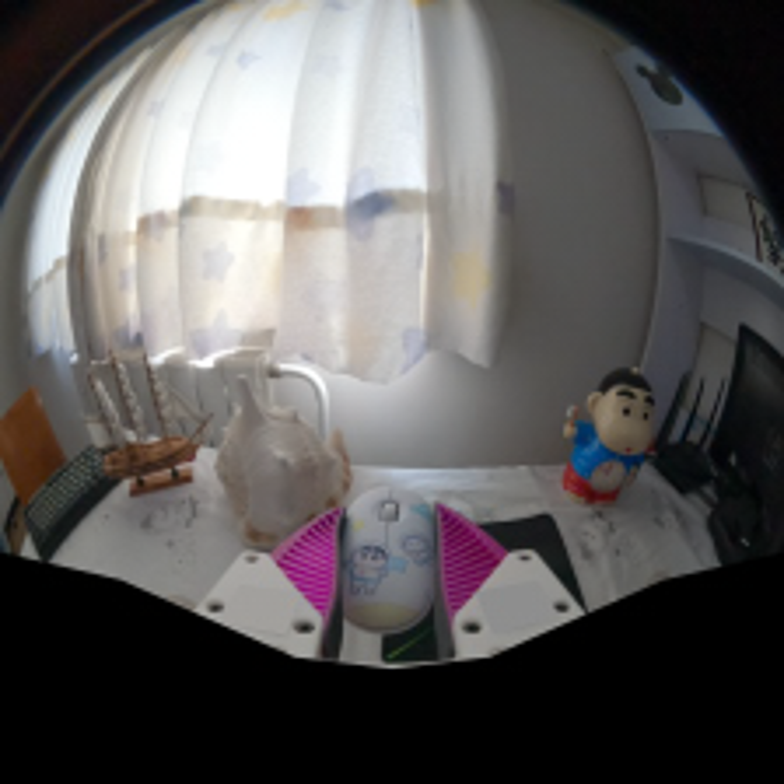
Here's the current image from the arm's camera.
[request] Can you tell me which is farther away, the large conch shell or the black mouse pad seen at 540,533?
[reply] The black mouse pad.
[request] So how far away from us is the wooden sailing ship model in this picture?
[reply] 343 mm.
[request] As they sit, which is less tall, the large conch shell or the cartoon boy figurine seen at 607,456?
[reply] The large conch shell.
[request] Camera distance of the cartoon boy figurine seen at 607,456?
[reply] 373 mm.
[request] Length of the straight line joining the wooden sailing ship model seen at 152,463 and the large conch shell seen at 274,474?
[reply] 239 mm.
